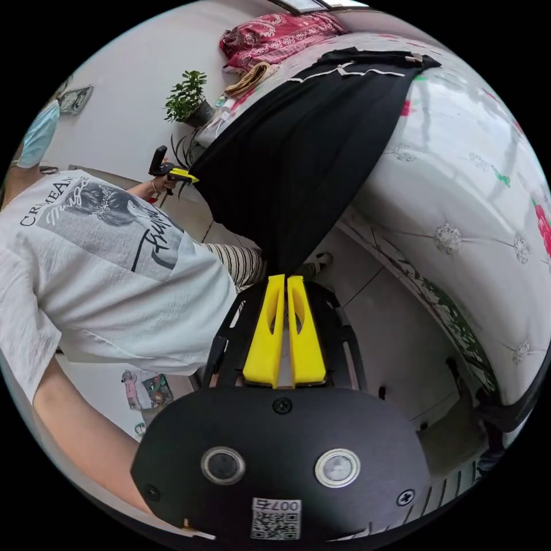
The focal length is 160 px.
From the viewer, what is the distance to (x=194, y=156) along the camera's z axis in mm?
895

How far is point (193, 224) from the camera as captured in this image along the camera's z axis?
1500 millimetres

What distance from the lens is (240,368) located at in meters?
0.06

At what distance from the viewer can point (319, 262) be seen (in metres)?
0.81

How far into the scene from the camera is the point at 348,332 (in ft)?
0.24

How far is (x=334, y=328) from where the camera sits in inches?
2.97

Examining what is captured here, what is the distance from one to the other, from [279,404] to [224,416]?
19 mm

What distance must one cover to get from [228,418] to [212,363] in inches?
1.11

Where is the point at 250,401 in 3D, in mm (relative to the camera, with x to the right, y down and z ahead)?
(-8, 40, 45)

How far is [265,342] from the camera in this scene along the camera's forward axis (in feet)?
0.23

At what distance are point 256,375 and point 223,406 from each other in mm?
19

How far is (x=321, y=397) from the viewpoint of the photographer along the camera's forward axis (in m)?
0.04

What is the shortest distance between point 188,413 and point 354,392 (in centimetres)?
5.8

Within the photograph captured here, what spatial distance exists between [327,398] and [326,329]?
36mm

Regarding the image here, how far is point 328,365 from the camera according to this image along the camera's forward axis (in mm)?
61

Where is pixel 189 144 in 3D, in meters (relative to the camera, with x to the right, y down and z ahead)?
(-0.617, -1.002, 0.843)

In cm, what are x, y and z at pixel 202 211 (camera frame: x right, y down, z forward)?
(-71.6, -70.7, 146.9)
